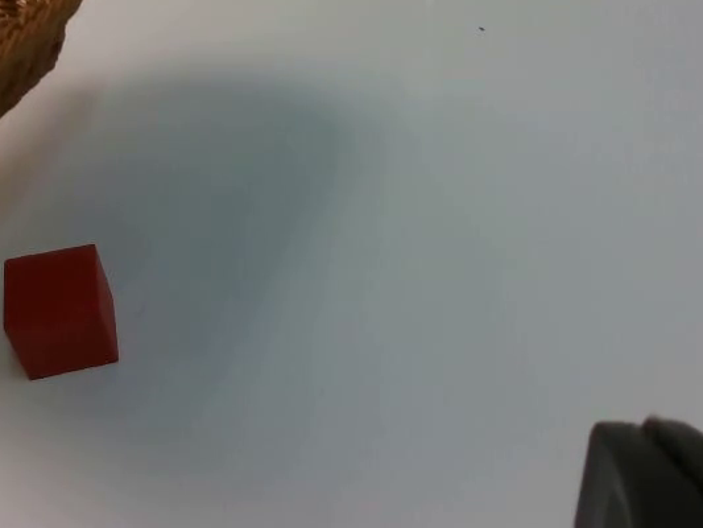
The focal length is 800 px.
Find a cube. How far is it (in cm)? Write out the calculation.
Pixel: (62, 309)
Edges: (46, 252), (70, 371)
Apparent size = sqrt((70 - 46)^2 + (371 - 252)^2) = 121 px
Actual size: about 6.7 cm
Depth = focal length * actual size / apparent size = 800 * 6.7 / 121 = 44.3 cm
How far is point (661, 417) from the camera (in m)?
0.43
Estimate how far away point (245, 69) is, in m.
0.63
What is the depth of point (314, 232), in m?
0.52
